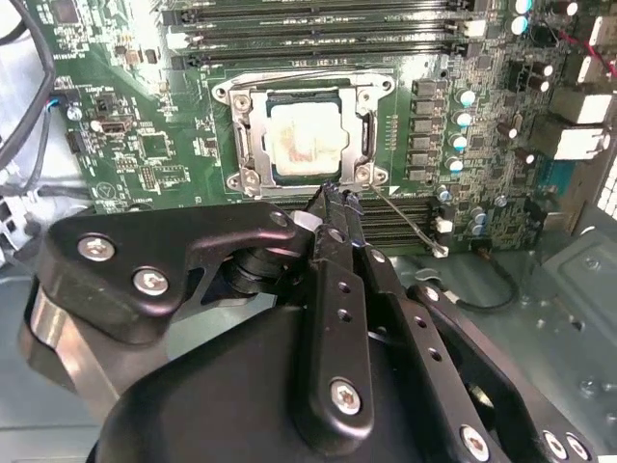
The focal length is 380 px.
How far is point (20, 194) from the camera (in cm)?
25.9
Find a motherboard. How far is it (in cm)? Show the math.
Position in the image: (464, 108)
Edges: (67, 125), (607, 125)
Apparent size = 607 - 67 = 540 px
True size ~ 30.3 cm
Distance from the camera = focal length * true size / apparent size = 380 * 30.3 / 540 = 21.3 cm
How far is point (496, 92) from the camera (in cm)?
21.7
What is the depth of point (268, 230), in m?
0.10
